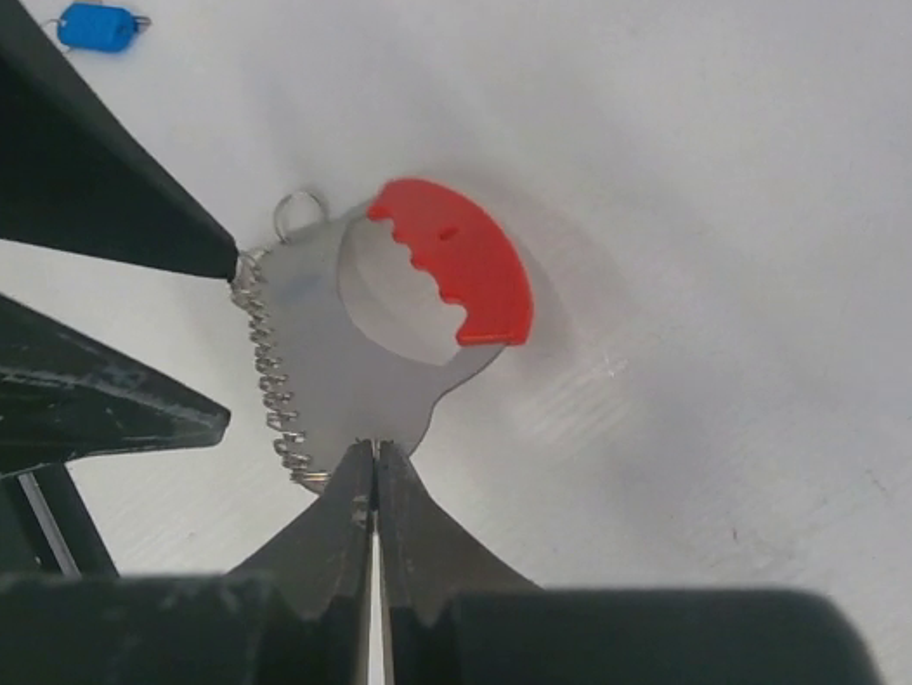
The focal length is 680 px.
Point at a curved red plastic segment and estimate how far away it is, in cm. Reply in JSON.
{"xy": [451, 234], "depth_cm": 22.3}
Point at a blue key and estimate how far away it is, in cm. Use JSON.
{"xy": [96, 26], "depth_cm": 32.5}
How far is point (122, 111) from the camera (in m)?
0.324
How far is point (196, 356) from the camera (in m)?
0.297
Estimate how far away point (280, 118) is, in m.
0.290
